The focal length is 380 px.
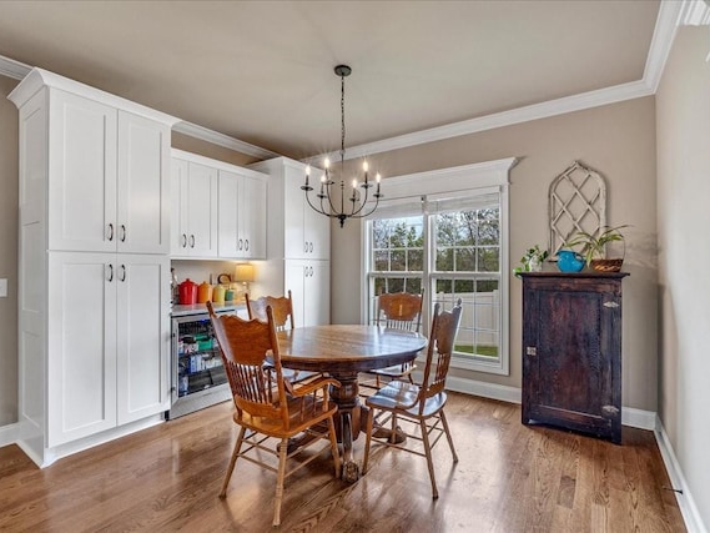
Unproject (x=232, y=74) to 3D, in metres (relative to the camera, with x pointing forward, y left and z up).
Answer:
(2.89, 0.90, 1.42)

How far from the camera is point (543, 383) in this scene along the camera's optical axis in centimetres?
287

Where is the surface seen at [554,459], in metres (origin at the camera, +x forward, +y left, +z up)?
(2.42, -1.29, -1.25)

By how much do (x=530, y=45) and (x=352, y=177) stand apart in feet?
8.25

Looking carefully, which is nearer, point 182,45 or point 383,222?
point 182,45

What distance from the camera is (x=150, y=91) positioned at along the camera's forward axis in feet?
10.4

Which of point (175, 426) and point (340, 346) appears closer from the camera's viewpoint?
point (340, 346)

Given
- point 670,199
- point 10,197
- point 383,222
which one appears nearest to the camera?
point 670,199

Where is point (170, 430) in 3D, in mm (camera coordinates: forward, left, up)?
(3050, 1426, -1268)

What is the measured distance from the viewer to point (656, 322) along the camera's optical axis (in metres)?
2.81

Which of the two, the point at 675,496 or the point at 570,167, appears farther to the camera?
the point at 570,167

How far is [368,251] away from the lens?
4540 millimetres

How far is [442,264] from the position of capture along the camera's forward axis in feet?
13.2

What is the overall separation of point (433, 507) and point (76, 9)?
3.29m

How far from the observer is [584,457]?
245 centimetres

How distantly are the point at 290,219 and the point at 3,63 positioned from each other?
8.03 feet

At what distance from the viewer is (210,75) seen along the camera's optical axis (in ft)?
9.54

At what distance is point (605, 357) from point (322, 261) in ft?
10.1

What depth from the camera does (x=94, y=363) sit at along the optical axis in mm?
2757

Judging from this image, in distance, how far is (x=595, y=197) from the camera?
120 inches

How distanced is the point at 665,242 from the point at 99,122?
399 cm

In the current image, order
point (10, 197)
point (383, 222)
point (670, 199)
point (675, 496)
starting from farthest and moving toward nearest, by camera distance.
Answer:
1. point (383, 222)
2. point (10, 197)
3. point (670, 199)
4. point (675, 496)

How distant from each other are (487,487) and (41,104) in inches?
143
